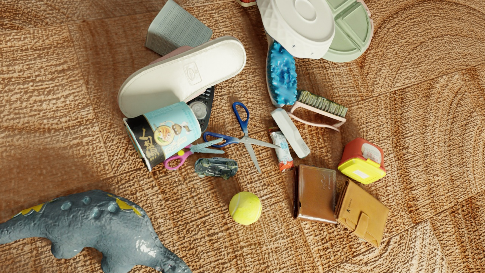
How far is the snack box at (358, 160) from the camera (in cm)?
80.5
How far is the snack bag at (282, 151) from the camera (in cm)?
77.6
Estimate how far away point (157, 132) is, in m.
0.603
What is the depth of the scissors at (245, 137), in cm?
75.1
